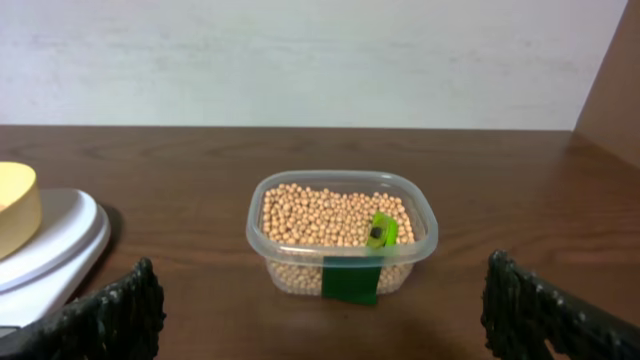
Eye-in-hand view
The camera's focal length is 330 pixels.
Tell me the sideways offset of the scale near (45, 269) relative to the end effector. Answer in meters. Digits only. Count left as positive.
Answer:
0.227
Lateral offset, tool tip to the yellow bowl near (21, 205)? Answer in meters. Digits only. Count left as positive.
Answer:
0.245
gripper pushed 0.07 metres where it points... still short of the scale near (45, 269)?
Answer:
Yes.
How far must the jaws travel forward to reach the level of the yellow bowl near (21, 205)? Answer in meters. Digits only.
Answer:
0.159
